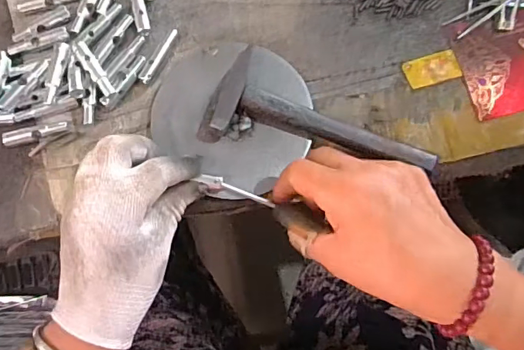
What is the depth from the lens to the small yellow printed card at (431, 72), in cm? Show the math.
Edges: (405, 77), (458, 62)
Actual span parallel to the image plane ≈ 4.6 cm
Apparent span = sqrt((458 - 405)^2 + (77 - 62)^2) = 55 px
Focal length ≈ 460 px
Depth = focal length * actual span / apparent span = 460 * 4.6 / 55 = 38.5 cm
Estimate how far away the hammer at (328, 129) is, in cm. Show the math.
Edges: (236, 58), (432, 173)
Actual span parallel to the image plane ≈ 17.8 cm
Apparent span = sqrt((432 - 236)^2 + (173 - 58)^2) = 227 px
Depth = focal length * actual span / apparent span = 460 * 17.8 / 227 = 36.1 cm
